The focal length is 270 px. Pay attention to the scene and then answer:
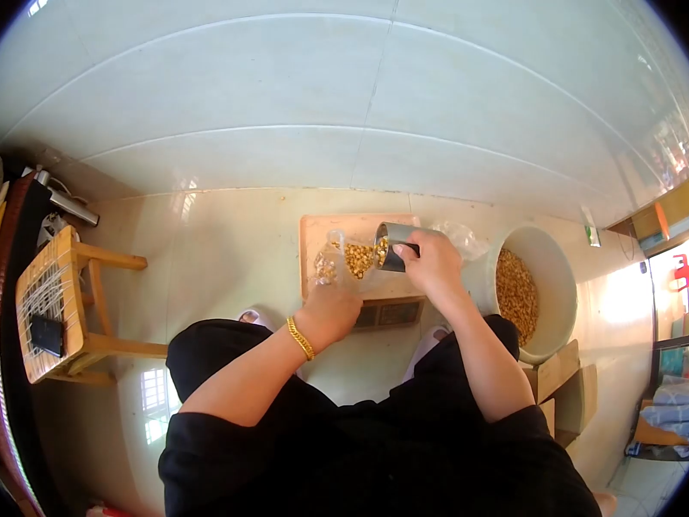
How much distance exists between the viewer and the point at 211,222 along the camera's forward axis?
0.781m

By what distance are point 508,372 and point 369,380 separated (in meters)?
0.478

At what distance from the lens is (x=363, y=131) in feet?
1.953

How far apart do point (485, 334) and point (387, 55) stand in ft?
1.617

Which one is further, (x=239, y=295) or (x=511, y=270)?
(x=239, y=295)

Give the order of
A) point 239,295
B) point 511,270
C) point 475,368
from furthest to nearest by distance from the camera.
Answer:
point 239,295
point 511,270
point 475,368

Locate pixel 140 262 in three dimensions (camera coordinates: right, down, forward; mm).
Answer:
(-641, 8, 660)

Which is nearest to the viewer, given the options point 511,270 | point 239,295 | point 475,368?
point 475,368

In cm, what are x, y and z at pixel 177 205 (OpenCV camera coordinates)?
(-56.5, -18.3, 76.3)

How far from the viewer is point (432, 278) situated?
0.338m

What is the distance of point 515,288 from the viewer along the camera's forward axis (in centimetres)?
65.5

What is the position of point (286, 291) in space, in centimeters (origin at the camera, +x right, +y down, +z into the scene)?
(-17.1, 9.6, 76.6)

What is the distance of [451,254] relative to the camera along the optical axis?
13.89 inches

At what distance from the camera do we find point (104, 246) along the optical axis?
2.350 feet

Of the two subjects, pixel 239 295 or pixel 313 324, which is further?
pixel 239 295

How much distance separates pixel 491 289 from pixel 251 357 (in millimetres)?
469

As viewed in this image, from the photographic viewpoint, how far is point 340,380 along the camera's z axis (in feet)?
2.241

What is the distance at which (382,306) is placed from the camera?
27.24 inches

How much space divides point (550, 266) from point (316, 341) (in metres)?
0.671

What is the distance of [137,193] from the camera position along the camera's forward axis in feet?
2.421

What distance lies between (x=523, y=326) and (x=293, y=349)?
64.7 cm

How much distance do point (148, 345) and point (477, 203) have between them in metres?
1.274
